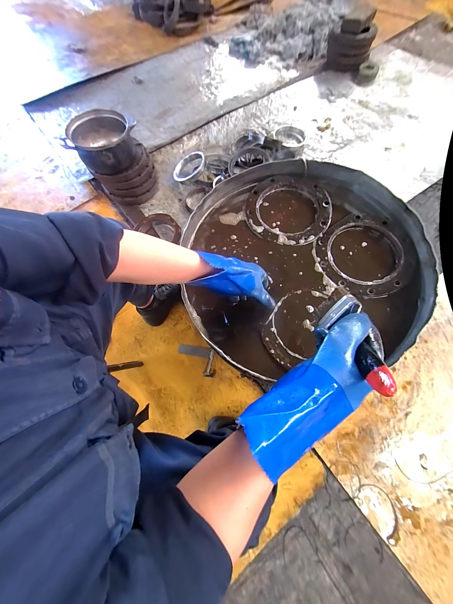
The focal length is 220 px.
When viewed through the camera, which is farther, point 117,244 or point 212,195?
point 212,195

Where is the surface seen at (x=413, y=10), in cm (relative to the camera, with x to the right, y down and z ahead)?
(127.0, -198.1, 147.5)

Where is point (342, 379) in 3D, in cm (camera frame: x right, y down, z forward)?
(13.0, 8.7, 24.5)

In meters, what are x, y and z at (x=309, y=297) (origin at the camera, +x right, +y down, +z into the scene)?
(0.193, -0.011, 0.505)

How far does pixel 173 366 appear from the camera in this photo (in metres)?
0.81

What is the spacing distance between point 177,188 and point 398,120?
4.022 ft

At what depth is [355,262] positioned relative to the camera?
1.753ft

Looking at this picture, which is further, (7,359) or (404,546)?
(404,546)

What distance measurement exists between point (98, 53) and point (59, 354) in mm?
2517

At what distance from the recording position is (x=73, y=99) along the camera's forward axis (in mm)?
1394

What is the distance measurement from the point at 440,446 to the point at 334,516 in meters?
0.41

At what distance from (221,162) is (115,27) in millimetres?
1814

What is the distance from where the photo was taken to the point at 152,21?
1724mm

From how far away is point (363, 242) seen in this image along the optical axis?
0.55 m

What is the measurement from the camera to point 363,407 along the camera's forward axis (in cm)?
74.5

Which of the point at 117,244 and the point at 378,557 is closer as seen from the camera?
the point at 117,244

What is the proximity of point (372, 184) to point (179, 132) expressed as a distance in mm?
1135

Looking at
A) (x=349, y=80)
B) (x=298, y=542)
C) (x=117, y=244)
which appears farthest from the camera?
(x=349, y=80)

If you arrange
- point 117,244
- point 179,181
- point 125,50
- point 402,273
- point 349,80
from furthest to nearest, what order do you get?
point 125,50, point 349,80, point 179,181, point 402,273, point 117,244

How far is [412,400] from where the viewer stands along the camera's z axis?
74.8 centimetres

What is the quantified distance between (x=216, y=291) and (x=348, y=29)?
1.71 metres

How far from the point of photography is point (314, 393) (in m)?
0.23

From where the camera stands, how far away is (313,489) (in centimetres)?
66.4
